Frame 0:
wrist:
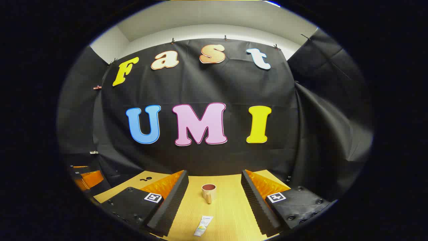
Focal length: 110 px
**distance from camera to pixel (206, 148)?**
It's roughly 0.71 m from the lens.

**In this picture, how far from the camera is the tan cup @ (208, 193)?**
Depth: 0.41 m.

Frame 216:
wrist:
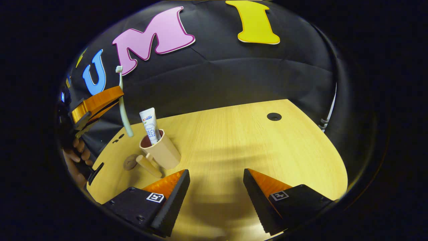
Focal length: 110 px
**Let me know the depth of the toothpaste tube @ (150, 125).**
About 0.23 m.

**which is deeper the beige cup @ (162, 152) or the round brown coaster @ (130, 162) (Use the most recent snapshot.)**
That's the round brown coaster.

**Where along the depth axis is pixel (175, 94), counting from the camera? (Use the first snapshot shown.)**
Close to 0.68 m.

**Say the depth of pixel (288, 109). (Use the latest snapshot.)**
Maybe 0.34 m.

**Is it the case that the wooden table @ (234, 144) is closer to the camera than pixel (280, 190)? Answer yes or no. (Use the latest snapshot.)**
No

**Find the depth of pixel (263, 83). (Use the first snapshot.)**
Approximately 0.70 m.

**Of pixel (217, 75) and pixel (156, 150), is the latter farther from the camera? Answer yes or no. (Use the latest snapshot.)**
No

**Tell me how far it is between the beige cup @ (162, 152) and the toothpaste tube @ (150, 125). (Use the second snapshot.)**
They're about 0.08 m apart.

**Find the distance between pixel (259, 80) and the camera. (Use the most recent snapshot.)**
0.37 m from the camera.

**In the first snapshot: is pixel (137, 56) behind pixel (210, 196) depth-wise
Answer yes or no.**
Yes

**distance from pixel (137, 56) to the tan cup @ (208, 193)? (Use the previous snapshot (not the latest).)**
It's about 1.28 m.

